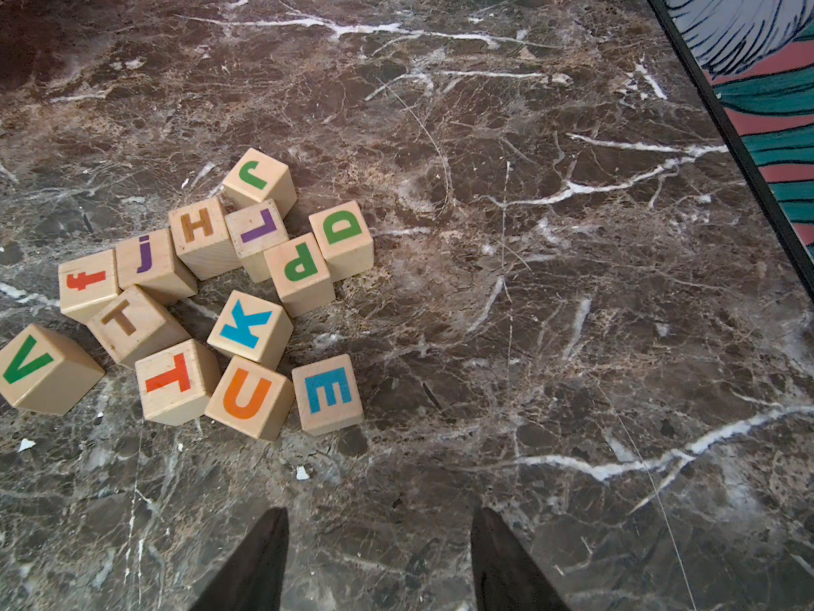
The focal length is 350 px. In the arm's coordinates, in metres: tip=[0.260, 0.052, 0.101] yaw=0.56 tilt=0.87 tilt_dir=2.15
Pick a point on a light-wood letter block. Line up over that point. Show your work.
Light-wood letter block: pixel (41, 371)
Going straight down, the gripper lands at: (382, 501)
Gap right in the picture ≈ -0.167 m
Gap up in the picture ≈ 0.054 m
Picture right, in the arm's axes = (cos(yaw), sin(yaw)) = (cos(0.56), sin(0.56)) = (0.847, 0.531)
Picture up, in the arm's axes = (-sin(yaw), cos(yaw)) = (-0.531, 0.847)
Move = gap right × picture right + gap up × picture up = -0.167 × (0.847, 0.531) + 0.054 × (-0.531, 0.847) = (-0.170, -0.043) m
Goal = tip + move = (0.260, 0.052) + (-0.170, -0.043) = (0.090, 0.009) m
Distance to move = √((-0.170)² + (-0.043)²) = 0.175 m
Lined up to begin with (within 0.02 m)? 0.175 ≥ 0.02, so no
